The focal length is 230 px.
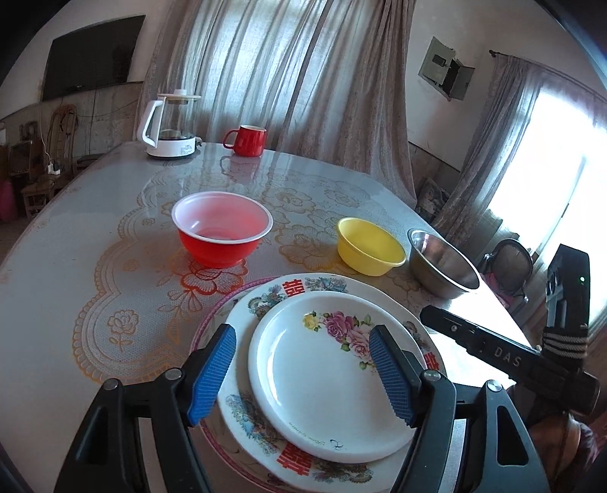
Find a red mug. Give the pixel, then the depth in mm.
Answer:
(247, 140), 580 mm

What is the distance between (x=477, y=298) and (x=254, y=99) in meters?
1.766

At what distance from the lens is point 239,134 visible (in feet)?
1.888

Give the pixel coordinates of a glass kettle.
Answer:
[171, 127]

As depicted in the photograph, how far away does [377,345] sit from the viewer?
103mm

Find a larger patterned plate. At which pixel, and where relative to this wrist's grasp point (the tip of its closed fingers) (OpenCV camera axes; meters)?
[266,303], offset (-0.028, -0.003, 0.053)

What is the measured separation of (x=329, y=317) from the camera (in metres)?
0.198

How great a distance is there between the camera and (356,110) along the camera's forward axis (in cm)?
147.3

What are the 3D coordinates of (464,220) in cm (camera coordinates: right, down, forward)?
(168.8, -45.2, 194.8)

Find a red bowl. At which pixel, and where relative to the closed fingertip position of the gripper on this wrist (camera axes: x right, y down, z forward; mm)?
[222,233], offset (-103, -75, 162)

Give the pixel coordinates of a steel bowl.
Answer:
(442, 267)

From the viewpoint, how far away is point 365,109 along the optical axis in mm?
1471

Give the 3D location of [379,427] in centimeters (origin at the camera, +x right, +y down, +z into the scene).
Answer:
(5.6, 11.7, 13.1)

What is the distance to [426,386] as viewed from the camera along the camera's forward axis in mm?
65

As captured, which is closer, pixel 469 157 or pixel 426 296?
pixel 426 296

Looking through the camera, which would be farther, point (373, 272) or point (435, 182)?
point (435, 182)

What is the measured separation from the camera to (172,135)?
1.438 feet

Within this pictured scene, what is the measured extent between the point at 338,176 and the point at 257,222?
1.704 ft

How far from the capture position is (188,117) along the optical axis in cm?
43.9

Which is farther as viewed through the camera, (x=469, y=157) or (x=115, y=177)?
(x=469, y=157)

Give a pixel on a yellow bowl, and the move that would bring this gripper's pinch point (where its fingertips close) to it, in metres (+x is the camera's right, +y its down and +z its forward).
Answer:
[370,247], offset (0.116, -0.064, 0.248)

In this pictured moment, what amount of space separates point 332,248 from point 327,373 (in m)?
0.225

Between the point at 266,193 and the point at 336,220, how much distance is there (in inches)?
5.86
